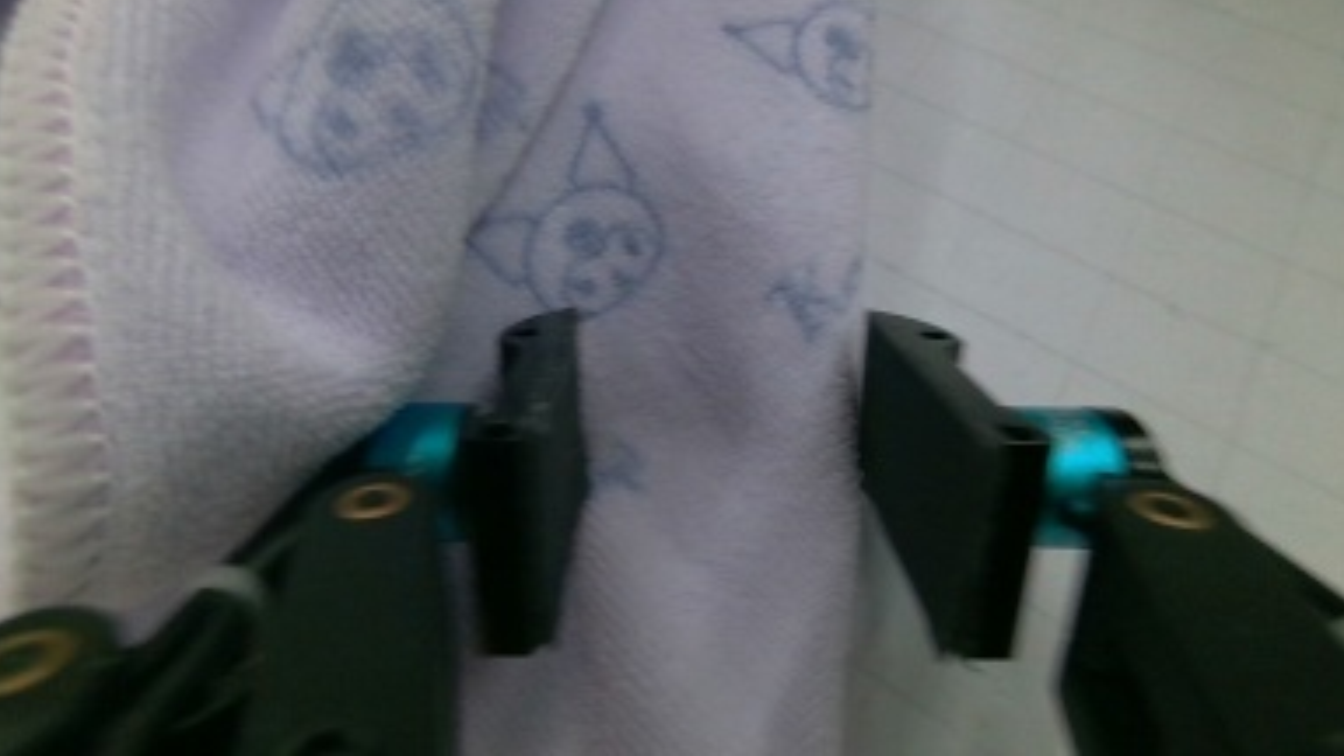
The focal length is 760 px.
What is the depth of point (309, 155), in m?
0.076
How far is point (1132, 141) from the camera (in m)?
0.149
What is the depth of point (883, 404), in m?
0.089
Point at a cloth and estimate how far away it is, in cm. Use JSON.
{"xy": [376, 134], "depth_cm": 7.8}
